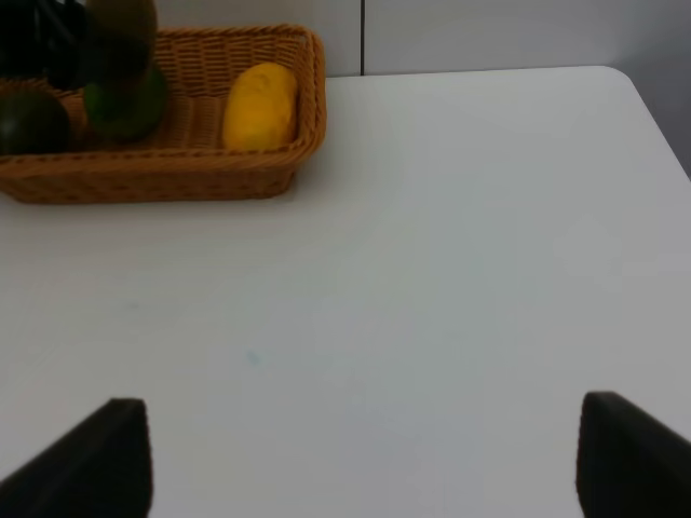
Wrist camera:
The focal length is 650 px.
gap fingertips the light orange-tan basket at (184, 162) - 38.7 cm
